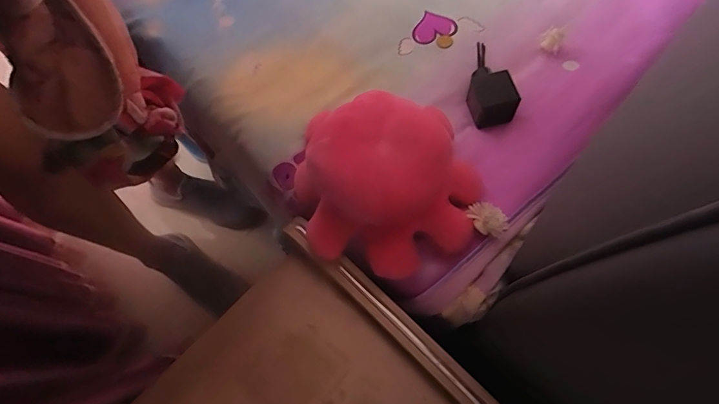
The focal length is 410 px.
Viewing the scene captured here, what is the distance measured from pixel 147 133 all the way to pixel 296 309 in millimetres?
223

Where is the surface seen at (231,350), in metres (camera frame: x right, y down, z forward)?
(-0.133, 0.154, 0.428)

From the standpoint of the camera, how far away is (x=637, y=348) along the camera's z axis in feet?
1.09

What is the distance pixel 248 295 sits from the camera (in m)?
0.45

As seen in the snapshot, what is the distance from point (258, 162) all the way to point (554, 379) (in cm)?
39.5

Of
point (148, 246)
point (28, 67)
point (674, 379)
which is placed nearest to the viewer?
point (28, 67)

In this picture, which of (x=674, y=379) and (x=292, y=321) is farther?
(x=292, y=321)

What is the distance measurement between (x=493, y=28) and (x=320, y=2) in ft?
0.78

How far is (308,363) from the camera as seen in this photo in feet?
1.36

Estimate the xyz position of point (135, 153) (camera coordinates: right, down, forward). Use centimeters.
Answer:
(-20.3, -4.4, 37.4)

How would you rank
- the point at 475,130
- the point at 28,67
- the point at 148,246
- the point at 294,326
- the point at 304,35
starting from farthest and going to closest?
1. the point at 148,246
2. the point at 304,35
3. the point at 475,130
4. the point at 294,326
5. the point at 28,67

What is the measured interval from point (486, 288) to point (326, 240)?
0.16 metres

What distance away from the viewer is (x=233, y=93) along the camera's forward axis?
50.4 centimetres

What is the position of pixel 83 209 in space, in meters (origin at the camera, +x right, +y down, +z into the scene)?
(-0.434, 0.012, 0.650)

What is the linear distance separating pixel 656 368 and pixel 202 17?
2.073 feet

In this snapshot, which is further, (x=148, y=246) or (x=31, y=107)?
(x=148, y=246)

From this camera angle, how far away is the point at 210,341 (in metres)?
0.43

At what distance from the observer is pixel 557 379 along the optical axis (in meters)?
0.40

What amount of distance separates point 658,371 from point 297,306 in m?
0.33

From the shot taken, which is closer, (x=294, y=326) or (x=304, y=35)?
(x=294, y=326)

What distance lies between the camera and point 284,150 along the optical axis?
485 mm

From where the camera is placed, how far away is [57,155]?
1.151ft

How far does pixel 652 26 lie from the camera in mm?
555
